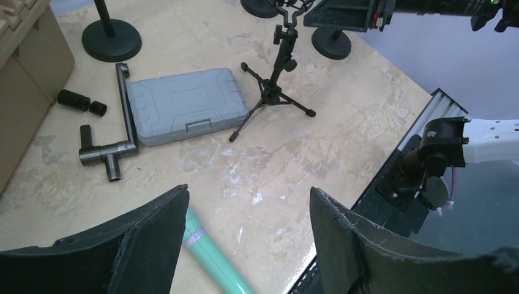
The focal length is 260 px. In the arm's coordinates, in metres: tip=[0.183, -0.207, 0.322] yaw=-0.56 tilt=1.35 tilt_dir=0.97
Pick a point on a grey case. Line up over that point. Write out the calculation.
Grey case: at (186, 105)
Where the gripper would land: (219, 253)
Error right in the image: about -0.078 m
Error up in the image: about 0.240 m
Image right, in the arm's axes = (cos(yaw), sin(yaw)) = (cos(-0.56), sin(-0.56)) = (0.847, -0.531)
Image up, in the arm's axes = (-sin(yaw), cos(yaw)) = (0.531, 0.847)
Move = error right * image right + error up * image up = -0.078 * (0.847, -0.531) + 0.240 * (0.531, 0.847) = (0.061, 0.245) m
Target = tip + move = (0.183, -0.207) + (0.061, 0.245) = (0.244, 0.038) m
Distance to move = sqrt(0.061^2 + 0.245^2) = 0.252 m
Lined up to begin with (within 0.02 m)? 0.252 >= 0.02, so no
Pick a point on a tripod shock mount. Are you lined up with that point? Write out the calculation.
Tripod shock mount: at (285, 37)
Where the gripper would land: (219, 253)
Error right in the image: about 0.065 m
Error up in the image: about 0.285 m
Image right, in the arm's axes = (cos(yaw), sin(yaw)) = (cos(-0.56), sin(-0.56)) = (0.847, -0.531)
Image up, in the arm's axes = (-sin(yaw), cos(yaw)) = (0.531, 0.847)
Move = error right * image right + error up * image up = 0.065 * (0.847, -0.531) + 0.285 * (0.531, 0.847) = (0.206, 0.207) m
Target = tip + move = (0.183, -0.207) + (0.206, 0.207) = (0.389, 0.000) m
Distance to move = sqrt(0.206^2 + 0.207^2) = 0.292 m
Lined up (within 0.02 m)? 0.292 >= 0.02, so no
